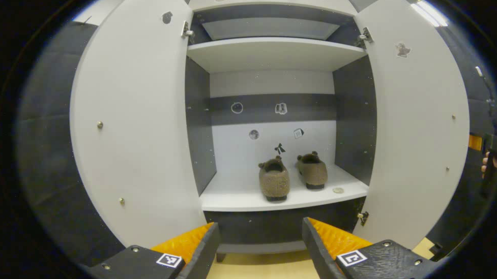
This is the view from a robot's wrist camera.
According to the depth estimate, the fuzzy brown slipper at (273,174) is 16 in from the camera.
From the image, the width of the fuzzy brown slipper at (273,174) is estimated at 3 in.
